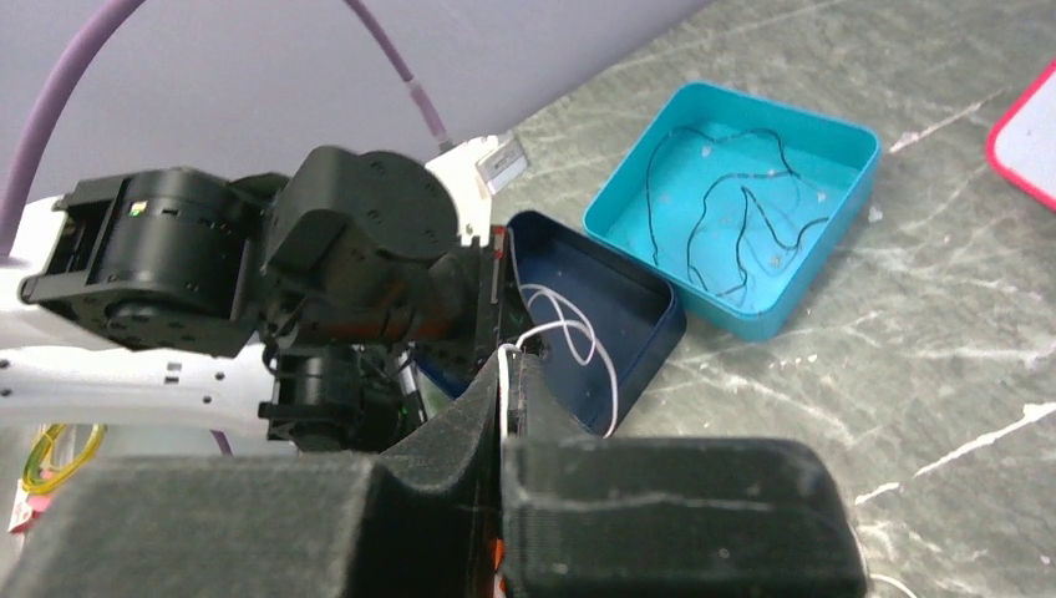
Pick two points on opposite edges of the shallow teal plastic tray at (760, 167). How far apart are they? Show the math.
Actual size ≈ 19.4 cm
Edges: (646, 131), (829, 254)
Size in the image = √((829 − 646)² + (254 − 131)²) = 220 px
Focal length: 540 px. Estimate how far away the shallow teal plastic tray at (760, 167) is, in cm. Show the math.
Distance = focal length × actual size / size in the image = 540 × 19.4 / 220 = 47.6 cm
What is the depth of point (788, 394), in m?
0.416
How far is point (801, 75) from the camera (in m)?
0.529
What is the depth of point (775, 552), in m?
0.030
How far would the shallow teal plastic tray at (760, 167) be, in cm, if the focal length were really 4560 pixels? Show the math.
Distance = focal length × actual size / size in the image = 4560 × 19.4 / 220 = 402.1 cm
